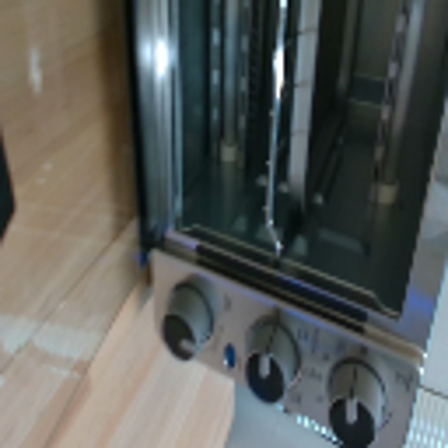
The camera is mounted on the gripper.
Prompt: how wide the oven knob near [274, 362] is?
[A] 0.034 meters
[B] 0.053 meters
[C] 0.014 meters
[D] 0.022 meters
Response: A

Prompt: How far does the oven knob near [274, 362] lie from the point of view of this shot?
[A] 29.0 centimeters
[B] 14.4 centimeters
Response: A

